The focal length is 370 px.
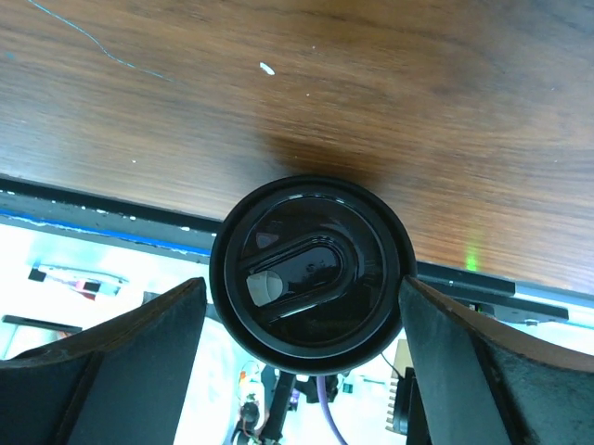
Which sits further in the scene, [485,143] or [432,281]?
[432,281]

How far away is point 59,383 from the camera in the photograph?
2.10 inches

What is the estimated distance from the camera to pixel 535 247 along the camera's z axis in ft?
0.713

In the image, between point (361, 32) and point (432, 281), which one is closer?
point (361, 32)

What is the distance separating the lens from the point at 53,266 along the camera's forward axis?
613 mm

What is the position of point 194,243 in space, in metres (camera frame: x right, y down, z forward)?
(-0.099, 0.014, 0.327)

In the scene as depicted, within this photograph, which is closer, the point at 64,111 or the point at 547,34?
the point at 547,34

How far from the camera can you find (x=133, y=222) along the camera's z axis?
0.297 meters

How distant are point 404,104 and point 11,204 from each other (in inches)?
13.36

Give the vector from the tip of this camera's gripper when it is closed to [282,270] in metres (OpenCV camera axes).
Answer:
(-0.008, 0.000, 0.004)

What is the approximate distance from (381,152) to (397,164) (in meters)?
0.011

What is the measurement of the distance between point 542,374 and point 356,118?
0.096 meters

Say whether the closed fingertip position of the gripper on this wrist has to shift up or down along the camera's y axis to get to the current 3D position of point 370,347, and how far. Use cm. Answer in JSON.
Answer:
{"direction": "down", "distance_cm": 3.0}

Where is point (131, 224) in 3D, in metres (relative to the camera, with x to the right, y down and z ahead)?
(-0.145, -0.003, 0.304)

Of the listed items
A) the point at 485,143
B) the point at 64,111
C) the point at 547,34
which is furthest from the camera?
the point at 64,111

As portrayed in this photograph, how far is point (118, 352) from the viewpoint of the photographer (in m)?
0.069

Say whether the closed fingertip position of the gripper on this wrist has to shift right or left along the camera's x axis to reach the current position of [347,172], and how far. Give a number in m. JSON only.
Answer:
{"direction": "right", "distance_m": 0.021}

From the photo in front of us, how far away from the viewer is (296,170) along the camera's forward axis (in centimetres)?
17.2

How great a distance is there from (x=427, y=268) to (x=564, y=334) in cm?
23.8

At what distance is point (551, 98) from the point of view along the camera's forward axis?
0.102 meters

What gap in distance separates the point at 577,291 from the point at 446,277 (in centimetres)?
10.2

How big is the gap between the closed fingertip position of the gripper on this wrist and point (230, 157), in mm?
64

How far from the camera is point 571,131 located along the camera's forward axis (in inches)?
4.46

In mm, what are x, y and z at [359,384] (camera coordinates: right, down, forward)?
(353, 997, 2321)

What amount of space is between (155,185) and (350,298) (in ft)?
0.465

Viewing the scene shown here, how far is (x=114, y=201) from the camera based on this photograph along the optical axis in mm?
271

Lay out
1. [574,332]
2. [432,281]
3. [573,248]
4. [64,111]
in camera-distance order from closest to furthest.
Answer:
1. [64,111]
2. [573,248]
3. [432,281]
4. [574,332]
